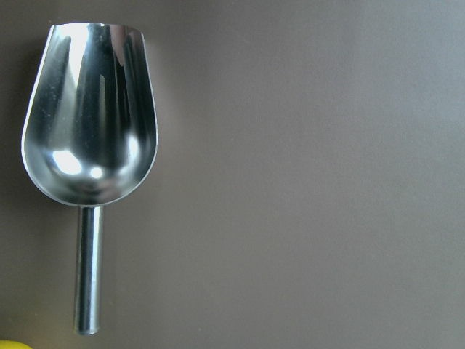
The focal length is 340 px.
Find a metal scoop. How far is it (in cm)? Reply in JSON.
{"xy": [89, 139], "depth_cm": 26.9}
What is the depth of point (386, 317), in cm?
32.8
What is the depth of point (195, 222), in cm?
30.2
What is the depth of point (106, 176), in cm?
27.2
